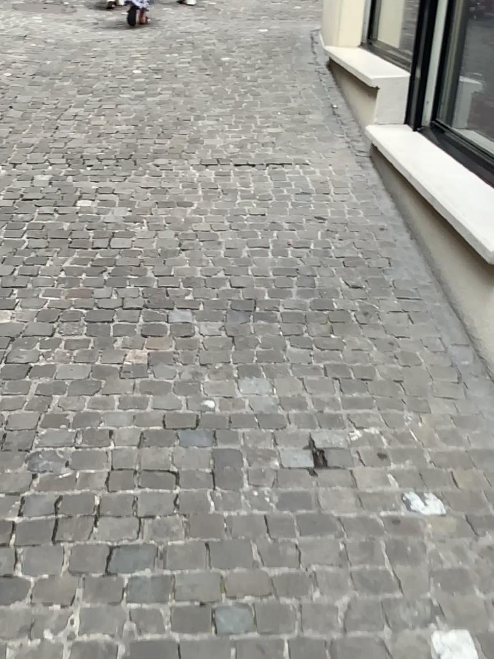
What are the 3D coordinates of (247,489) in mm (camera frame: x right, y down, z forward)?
(2, 419, 2309)

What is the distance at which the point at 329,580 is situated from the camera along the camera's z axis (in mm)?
2003

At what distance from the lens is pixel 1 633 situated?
1812 millimetres

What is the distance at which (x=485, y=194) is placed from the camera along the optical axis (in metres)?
3.46

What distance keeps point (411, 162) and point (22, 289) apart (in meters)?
1.96

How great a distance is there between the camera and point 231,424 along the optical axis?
2.60m

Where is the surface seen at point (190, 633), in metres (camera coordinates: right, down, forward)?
(-0.12, 0.62, 1.84)

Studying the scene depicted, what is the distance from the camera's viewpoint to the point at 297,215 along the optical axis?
4.20 meters

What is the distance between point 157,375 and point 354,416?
654 millimetres

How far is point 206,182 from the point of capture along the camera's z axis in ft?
15.0

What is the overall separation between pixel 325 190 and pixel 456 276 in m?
1.27

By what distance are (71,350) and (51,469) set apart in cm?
69

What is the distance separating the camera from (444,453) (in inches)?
99.1

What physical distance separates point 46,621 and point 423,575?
33.1 inches

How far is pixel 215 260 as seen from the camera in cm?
370

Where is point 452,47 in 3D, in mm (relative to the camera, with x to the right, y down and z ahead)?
(1131, -1547, 4634)

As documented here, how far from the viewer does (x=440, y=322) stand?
3319 mm
